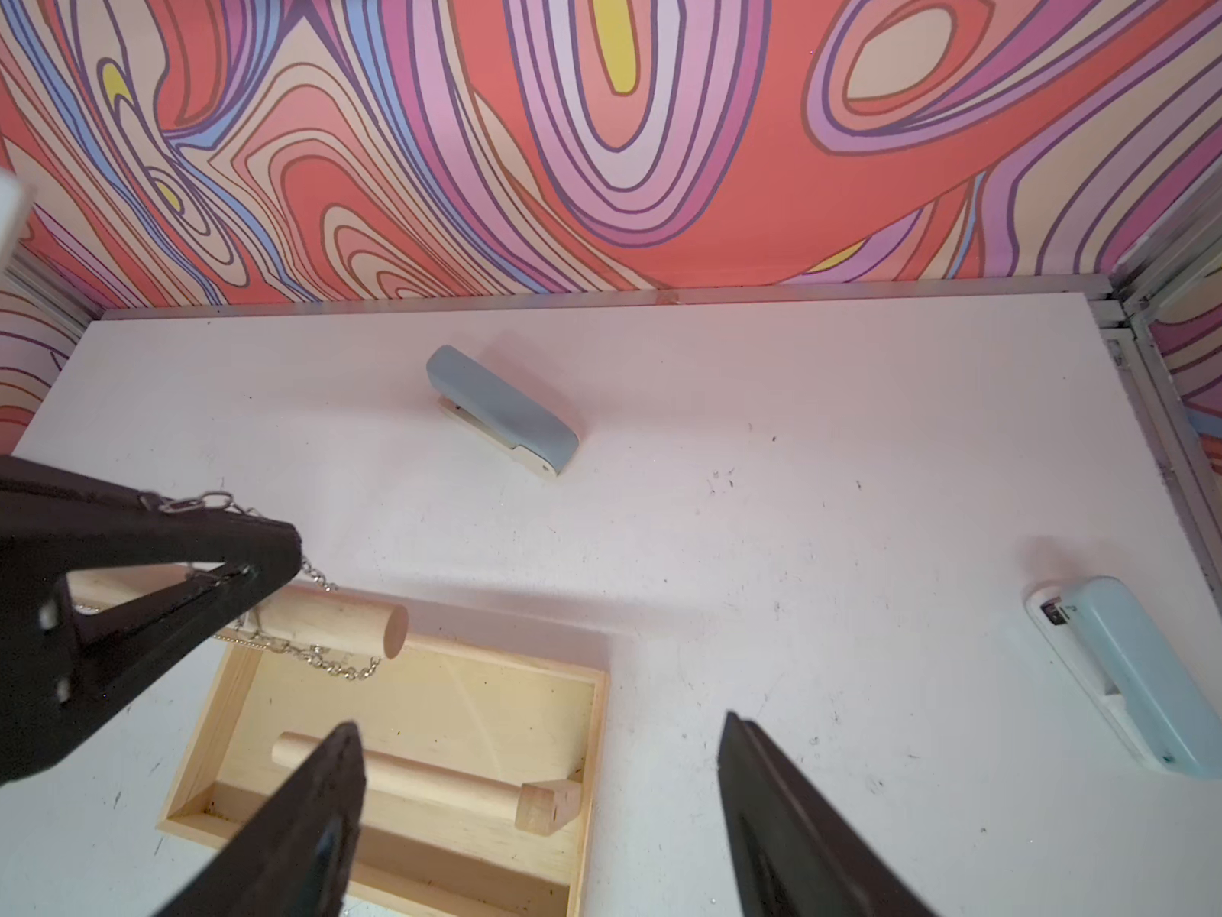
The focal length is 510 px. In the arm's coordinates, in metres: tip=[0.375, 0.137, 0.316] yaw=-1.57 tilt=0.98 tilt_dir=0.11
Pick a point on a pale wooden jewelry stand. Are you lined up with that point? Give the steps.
Pale wooden jewelry stand: pixel (356, 624)
Going straight down, the gripper lands at: (619, 763)
Gap right in the image: about -0.080 m
Gap up in the image: about 0.038 m
Image right, in the arm's axes = (cos(yaw), sin(yaw)) = (cos(-1.57), sin(-1.57)) = (0.001, -1.000)
Image up, in the arm's axes = (-sin(yaw), cos(yaw)) = (1.000, 0.001)
Move = gap right * image right + gap up * image up = -0.080 * (0.001, -1.000) + 0.038 * (1.000, 0.001) = (0.038, 0.080) m
Target = tip + move = (0.375, 0.137) + (0.038, 0.080) = (0.413, 0.217) m
Length of the move = sqrt(0.038^2 + 0.080^2) = 0.089 m
Lined up (within 0.02 m)? 0.089 >= 0.02, so no
